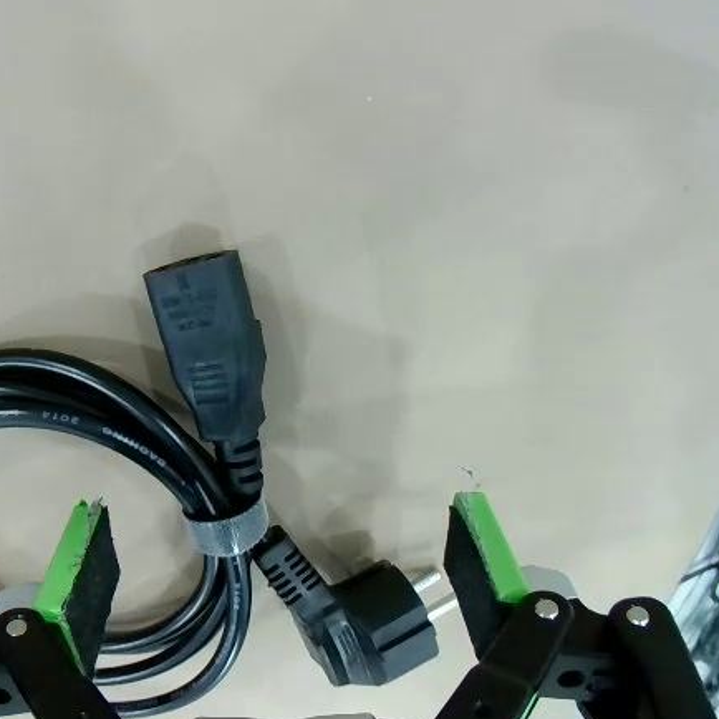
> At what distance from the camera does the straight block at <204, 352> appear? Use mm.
137 millimeters, roughly.
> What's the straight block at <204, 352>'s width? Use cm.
roughly 2.3 centimeters
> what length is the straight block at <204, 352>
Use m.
0.047 meters or so.
